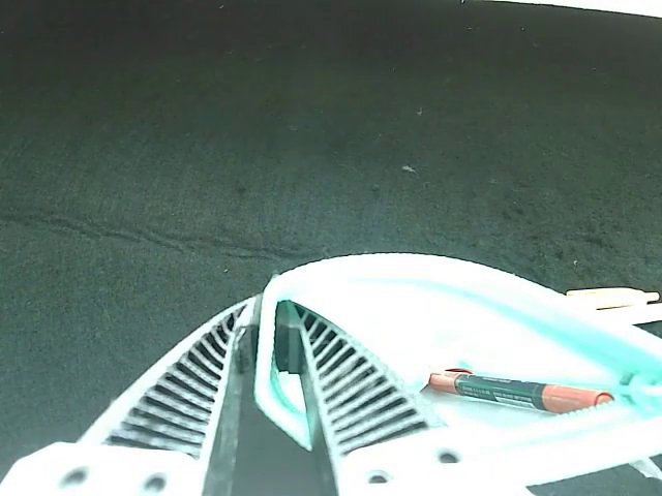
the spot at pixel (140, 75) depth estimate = 452 millimetres.
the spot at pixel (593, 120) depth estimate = 312 millimetres.
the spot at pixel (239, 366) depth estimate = 114 millimetres.
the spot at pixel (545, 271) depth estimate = 282 millimetres.
